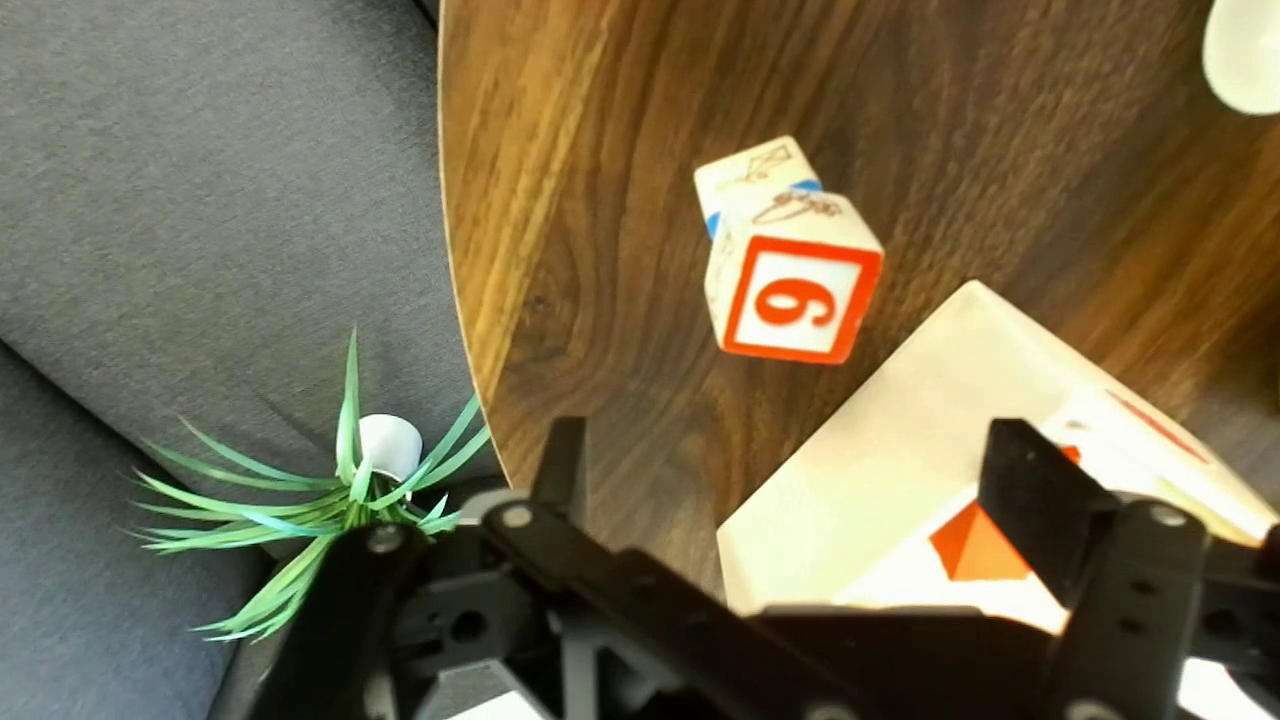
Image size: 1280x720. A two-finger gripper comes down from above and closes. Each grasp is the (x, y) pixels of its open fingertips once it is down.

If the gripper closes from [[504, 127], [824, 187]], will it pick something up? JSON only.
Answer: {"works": false, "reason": "finger_hits_object"}

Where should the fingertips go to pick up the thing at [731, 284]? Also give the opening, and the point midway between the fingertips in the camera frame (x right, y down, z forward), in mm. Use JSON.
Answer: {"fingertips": [[616, 226], [922, 258]], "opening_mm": 79, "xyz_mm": [32, -30, 183]}

